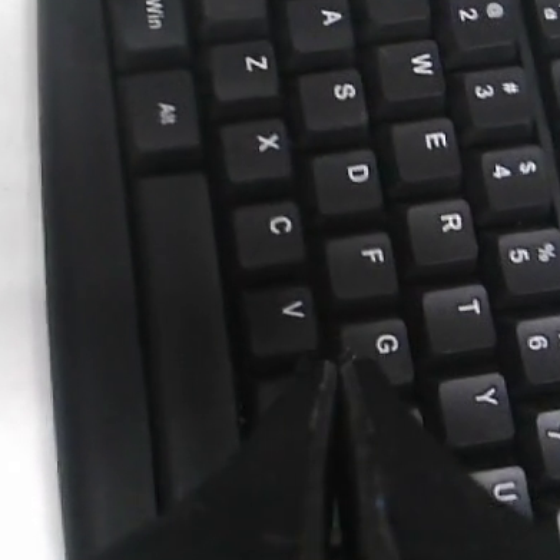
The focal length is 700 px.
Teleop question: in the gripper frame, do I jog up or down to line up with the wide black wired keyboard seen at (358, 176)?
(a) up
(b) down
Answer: a
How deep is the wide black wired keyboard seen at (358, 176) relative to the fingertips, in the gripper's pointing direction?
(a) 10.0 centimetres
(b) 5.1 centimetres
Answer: b
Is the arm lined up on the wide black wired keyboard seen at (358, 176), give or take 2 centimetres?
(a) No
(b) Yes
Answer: a
